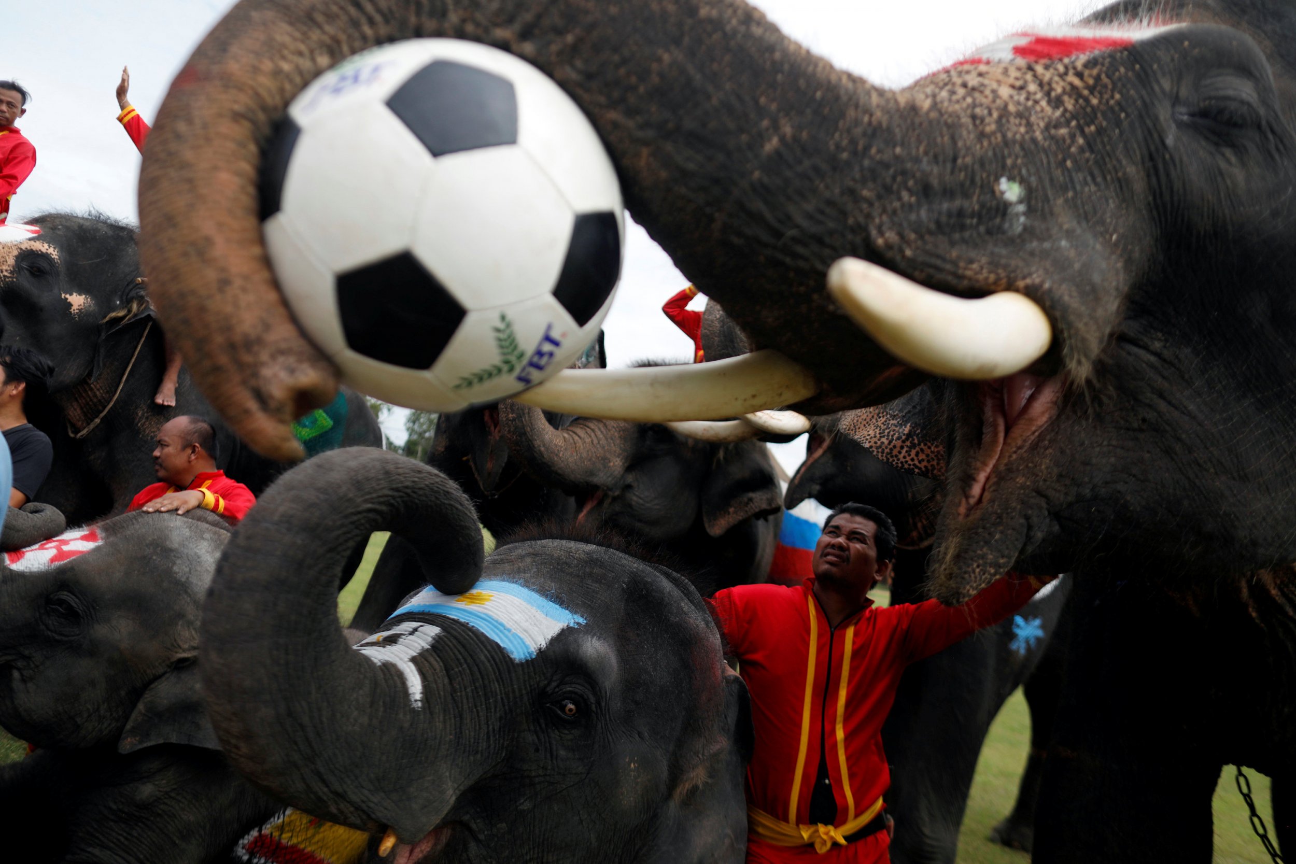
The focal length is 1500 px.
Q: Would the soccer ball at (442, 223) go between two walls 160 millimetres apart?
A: no
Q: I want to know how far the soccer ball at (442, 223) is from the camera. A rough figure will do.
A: Close to 872 millimetres.
